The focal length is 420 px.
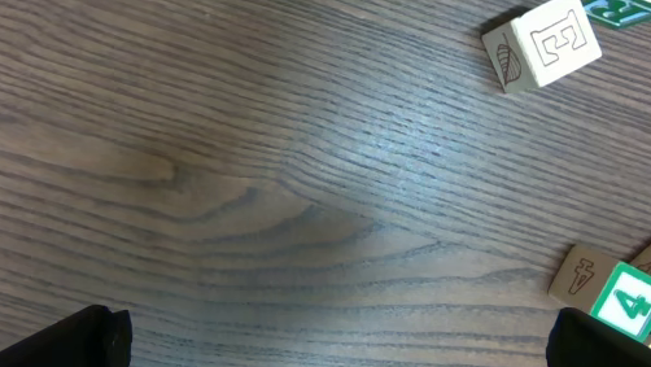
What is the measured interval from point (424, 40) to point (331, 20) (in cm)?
4.5

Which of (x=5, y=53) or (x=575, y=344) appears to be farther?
(x=5, y=53)

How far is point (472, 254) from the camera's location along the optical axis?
0.21 m

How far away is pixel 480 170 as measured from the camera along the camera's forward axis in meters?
0.21

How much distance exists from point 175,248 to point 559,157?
0.19 m

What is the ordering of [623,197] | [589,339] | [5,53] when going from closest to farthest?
[589,339]
[5,53]
[623,197]

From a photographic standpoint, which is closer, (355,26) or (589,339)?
(589,339)

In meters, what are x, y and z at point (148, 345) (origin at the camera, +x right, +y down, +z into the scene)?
(-0.086, 0.078, 0.202)

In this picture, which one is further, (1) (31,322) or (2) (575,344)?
(1) (31,322)

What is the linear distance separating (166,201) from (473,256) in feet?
0.50

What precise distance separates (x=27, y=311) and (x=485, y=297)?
0.22m

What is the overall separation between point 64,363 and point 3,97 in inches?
6.52

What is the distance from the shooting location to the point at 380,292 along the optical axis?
20.8cm

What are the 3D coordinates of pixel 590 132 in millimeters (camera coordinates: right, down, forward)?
(132, -25, 209)

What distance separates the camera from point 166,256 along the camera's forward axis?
0.20m

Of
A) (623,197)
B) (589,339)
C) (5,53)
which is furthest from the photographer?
(623,197)

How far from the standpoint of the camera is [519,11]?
20.0 cm

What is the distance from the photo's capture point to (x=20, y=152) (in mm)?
190

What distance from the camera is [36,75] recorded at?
187mm

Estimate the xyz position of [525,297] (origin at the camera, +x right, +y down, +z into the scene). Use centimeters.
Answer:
(10.2, 5.8, 21.4)

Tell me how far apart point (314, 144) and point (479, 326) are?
124 mm

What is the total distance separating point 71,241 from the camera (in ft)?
0.64

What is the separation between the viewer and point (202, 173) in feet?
0.65
